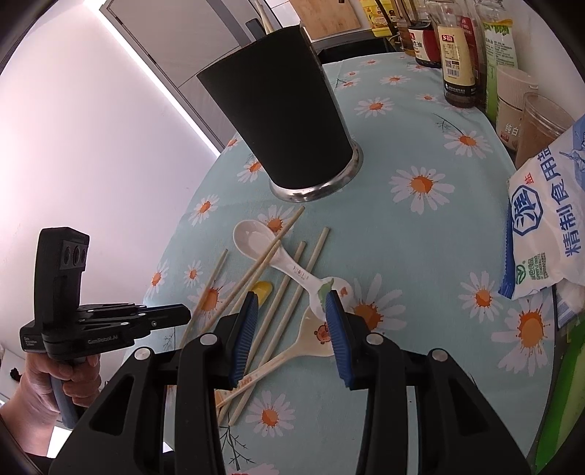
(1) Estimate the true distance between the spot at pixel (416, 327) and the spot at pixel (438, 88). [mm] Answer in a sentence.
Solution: Measured in 3D, the distance from the spot at pixel (416, 327) to the spot at pixel (438, 88) is 375 mm.
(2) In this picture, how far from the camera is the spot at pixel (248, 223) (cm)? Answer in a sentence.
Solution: The spot at pixel (248, 223) is at a depth of 22.2 cm.
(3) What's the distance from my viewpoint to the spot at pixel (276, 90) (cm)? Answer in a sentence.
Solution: The distance from the camera to the spot at pixel (276, 90) is 14.4 cm.
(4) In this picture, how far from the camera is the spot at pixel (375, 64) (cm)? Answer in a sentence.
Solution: The camera sees the spot at pixel (375, 64) at a depth of 39.3 cm.
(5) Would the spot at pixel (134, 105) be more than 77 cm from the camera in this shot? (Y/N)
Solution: Y
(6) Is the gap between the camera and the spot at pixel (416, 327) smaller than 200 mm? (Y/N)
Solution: Y
